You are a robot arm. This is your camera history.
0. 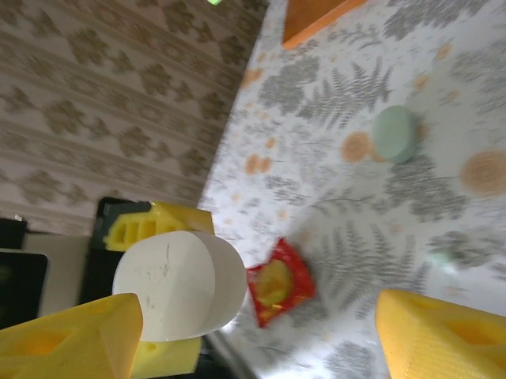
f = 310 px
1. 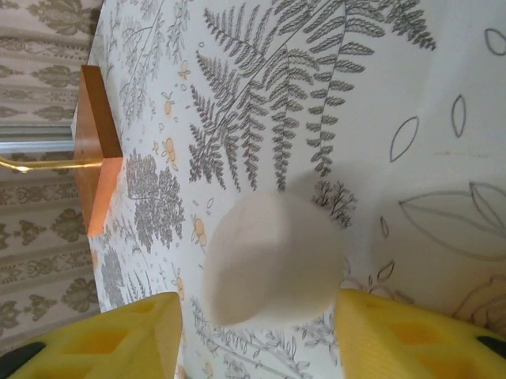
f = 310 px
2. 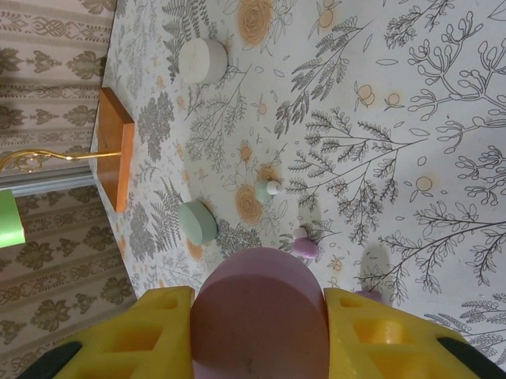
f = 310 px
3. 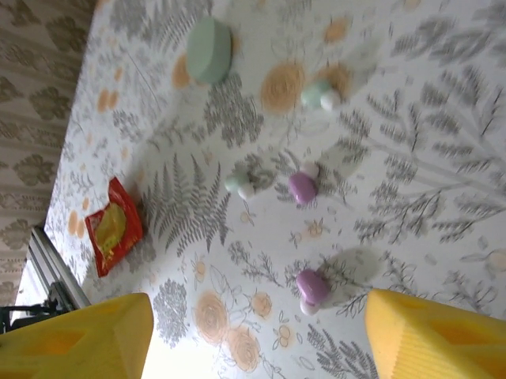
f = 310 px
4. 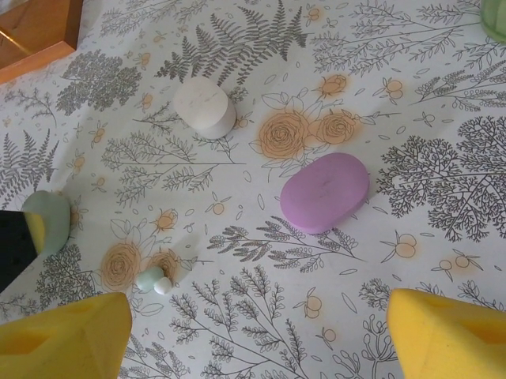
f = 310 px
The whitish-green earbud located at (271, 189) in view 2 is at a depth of 27.3 cm.
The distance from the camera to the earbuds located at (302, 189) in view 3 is 19.7 cm.
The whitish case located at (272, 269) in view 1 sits 9.2 cm from the camera.
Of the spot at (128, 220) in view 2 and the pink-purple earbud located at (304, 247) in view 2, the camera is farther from the spot at (128, 220) in view 2.
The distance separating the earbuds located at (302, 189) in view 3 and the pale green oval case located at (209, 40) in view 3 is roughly 16.1 cm.
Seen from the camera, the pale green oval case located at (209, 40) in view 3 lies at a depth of 26.5 cm.
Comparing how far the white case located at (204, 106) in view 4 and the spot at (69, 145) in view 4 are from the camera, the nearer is the white case located at (204, 106) in view 4.
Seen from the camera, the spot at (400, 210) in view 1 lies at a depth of 8.2 cm.
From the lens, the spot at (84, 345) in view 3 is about 6.3 cm away.
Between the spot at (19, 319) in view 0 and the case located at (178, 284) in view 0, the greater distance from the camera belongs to the spot at (19, 319) in view 0.
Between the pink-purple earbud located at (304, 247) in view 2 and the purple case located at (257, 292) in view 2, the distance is 17.8 cm.
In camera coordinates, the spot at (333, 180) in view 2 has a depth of 23.3 cm.
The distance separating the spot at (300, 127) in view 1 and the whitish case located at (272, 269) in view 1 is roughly 4.9 cm.
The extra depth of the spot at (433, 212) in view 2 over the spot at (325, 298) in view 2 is 10.1 cm.
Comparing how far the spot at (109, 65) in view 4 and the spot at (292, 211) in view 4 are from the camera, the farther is the spot at (109, 65) in view 4.
